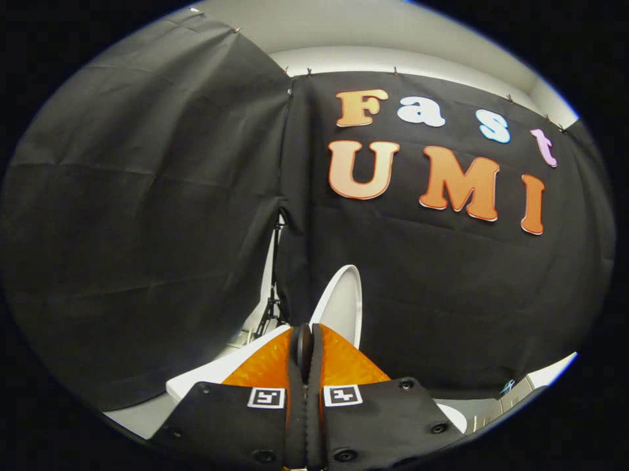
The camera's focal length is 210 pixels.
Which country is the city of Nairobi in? Nairobi is in Kenya.
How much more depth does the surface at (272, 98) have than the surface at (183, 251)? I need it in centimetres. About 11.7 cm.
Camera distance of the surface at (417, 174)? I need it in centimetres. About 83.2 cm.
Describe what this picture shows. A gripper with orange and black fingers points toward a white plate-like object, with black cloth hung behind it and colourful letters on the cloth.
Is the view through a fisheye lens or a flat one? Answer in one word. Fisheye
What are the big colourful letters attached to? The black cloth backdrop
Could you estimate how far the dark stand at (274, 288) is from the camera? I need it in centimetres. About 138.3 cm.
